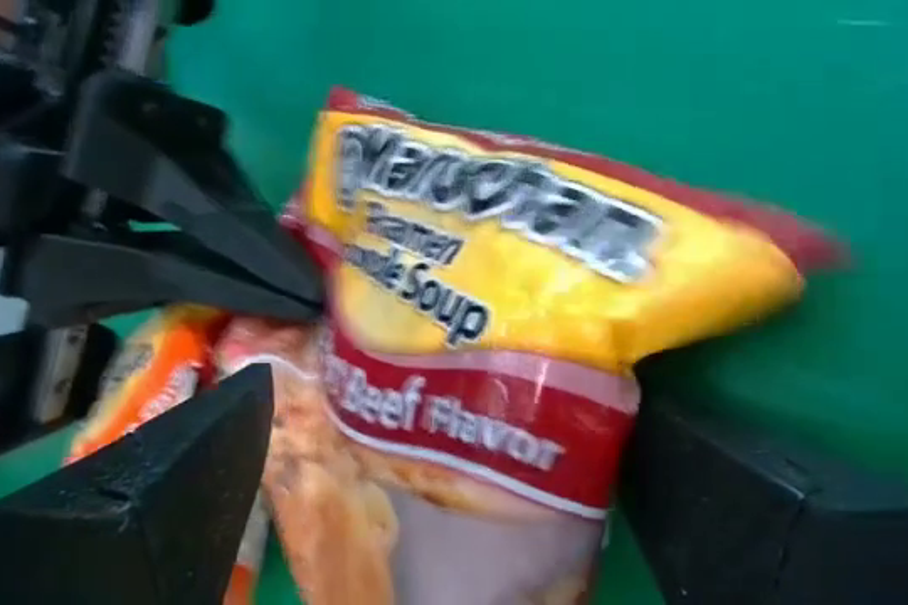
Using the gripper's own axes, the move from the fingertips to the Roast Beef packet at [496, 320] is 0.007 m to the right, 0.022 m up and 0.013 m back.
